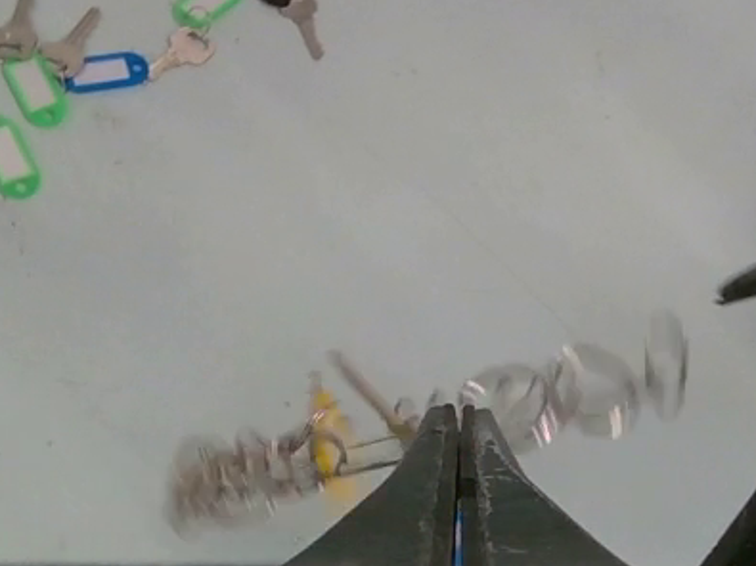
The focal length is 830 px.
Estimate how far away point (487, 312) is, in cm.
50.0
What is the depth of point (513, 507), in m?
0.095
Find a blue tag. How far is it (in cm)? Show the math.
Location: (115, 69)
Endpoints: (72, 77), (148, 66)
Size in the image = √((148 - 72)² + (77 - 66)²) = 77 px
Physical size ≈ 4.2 cm
Depth = focal length · physical size / size in the image = 830 · 4.2 / 77 = 45.3 cm
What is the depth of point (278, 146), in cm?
49.1
